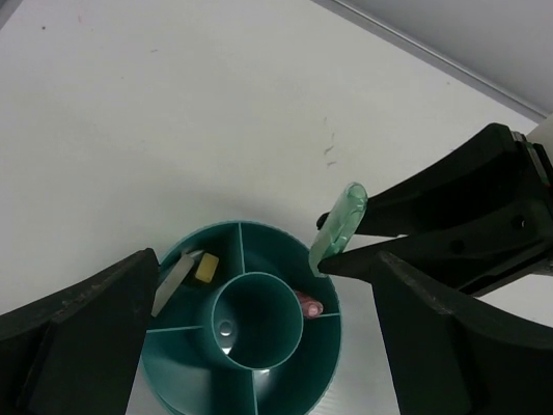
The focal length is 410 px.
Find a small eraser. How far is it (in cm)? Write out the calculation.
Pixel: (209, 263)
Opposite edges: (201, 281), (212, 255)
Size in the image = sqrt((212 - 201)^2 + (281 - 255)^2) = 28 px
True size ≈ 2.2 cm
Depth = focal length * true size / size in the image = 410 * 2.2 / 28 = 32.2 cm
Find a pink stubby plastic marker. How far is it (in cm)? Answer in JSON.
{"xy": [312, 307], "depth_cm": 29.5}
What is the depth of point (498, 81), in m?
0.686
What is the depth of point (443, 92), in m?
0.591
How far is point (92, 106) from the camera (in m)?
0.393
